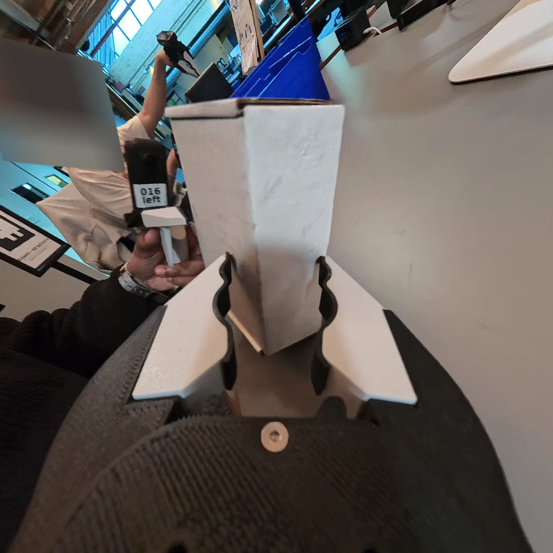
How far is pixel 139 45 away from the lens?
4.860m

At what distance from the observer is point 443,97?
0.833 ft

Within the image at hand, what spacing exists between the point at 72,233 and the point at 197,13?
6.484m

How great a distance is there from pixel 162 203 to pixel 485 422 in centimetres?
37.4

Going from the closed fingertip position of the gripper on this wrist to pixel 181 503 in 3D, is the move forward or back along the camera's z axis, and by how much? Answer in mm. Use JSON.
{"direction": "back", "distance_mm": 112}

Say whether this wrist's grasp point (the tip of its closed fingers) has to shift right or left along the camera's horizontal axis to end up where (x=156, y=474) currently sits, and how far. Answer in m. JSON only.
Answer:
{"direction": "left", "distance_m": 0.023}

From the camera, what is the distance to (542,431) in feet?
0.318

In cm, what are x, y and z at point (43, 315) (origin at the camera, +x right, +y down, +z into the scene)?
(-34.9, 5.9, 34.7)

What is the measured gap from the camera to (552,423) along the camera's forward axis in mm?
96

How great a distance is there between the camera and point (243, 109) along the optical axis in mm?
87

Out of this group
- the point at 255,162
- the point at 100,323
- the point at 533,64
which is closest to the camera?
the point at 255,162

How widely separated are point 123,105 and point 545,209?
22.608 feet

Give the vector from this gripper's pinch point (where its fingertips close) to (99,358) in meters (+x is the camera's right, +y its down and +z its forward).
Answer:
(-0.272, 0.140, 0.203)

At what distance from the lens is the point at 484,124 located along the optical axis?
0.659 feet

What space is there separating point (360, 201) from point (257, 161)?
0.182m

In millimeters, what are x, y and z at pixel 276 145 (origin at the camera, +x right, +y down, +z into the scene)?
(0, -55, 98)

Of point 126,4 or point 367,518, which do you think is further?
point 126,4

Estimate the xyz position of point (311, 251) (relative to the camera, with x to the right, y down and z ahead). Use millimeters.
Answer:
(20, -15, 135)

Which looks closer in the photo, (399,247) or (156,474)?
(156,474)

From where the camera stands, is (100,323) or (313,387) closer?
(313,387)

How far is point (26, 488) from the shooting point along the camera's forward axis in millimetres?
174

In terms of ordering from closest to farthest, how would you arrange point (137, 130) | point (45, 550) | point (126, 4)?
point (45, 550) < point (137, 130) < point (126, 4)

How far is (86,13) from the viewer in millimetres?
3904

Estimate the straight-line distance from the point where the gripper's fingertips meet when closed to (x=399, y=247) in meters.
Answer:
0.106

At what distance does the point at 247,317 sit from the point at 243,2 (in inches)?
52.05

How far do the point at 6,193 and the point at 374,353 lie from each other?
5.238 metres

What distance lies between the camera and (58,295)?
8.166ft
